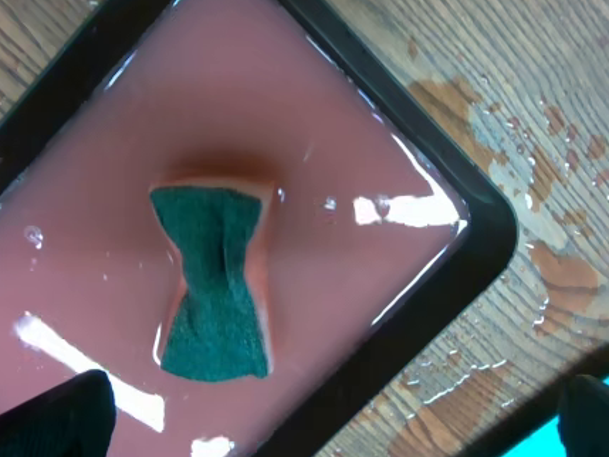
**what is distance of the green sponge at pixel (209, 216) to the camera
[centimeters]**
19.2 cm.

**Which way is the green sponge from the fingertips, left or right, and how far, in centimeters?**
Estimate: 5.3 cm left.

